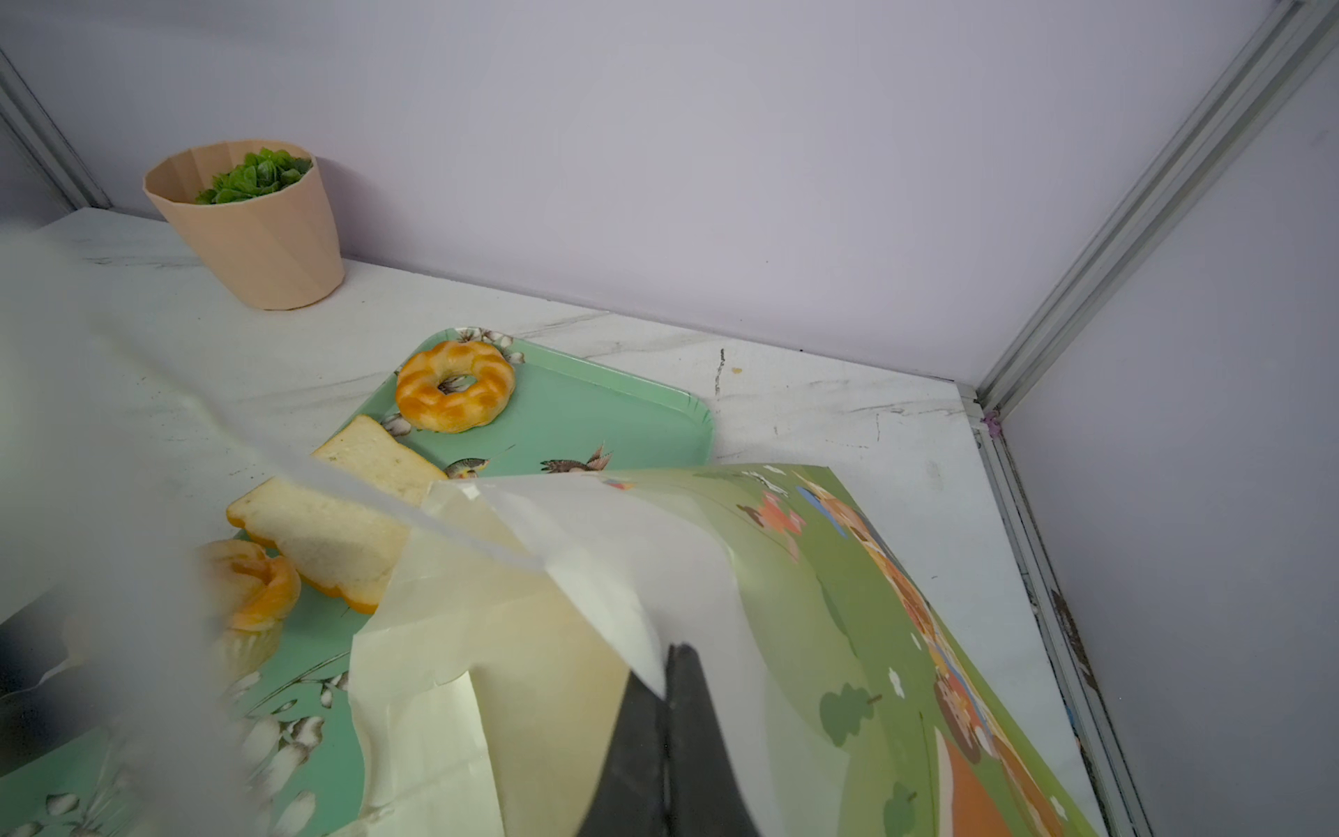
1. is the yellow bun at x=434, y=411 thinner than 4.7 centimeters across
no
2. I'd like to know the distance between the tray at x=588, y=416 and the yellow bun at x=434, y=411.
around 13.5 centimeters
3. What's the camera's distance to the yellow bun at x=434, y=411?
around 41.1 centimeters
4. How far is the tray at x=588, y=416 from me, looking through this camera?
around 45.5 centimeters
